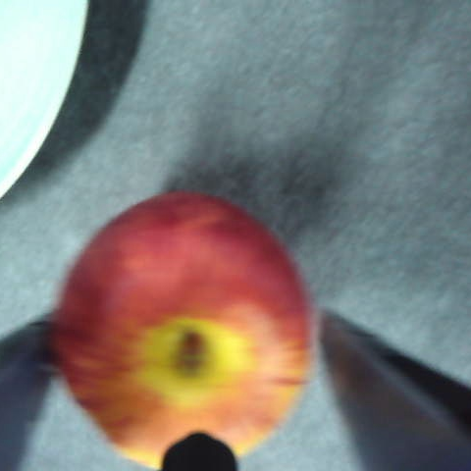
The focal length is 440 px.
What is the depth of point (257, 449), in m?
0.172
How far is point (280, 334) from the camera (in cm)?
10.1
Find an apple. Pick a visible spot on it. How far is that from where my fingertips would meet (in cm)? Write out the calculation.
Where the fingertips would meet: pixel (192, 319), depth ≈ 13.4 cm
Apple: pixel (181, 333), depth ≈ 10.2 cm
Forward = object depth - fingertip depth = 10.2 - 13.4 = -3.2 cm
Right of the fingertips ≈ -0.2 cm
Down from the fingertips ≈ -0.3 cm
Total distance = sqrt(forward^2 + right^2 + down^2) = sqrt((-3.2)^2 + (-0.2)^2 + (-0.3)^2) = 3.2 cm
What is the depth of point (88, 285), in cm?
10.3
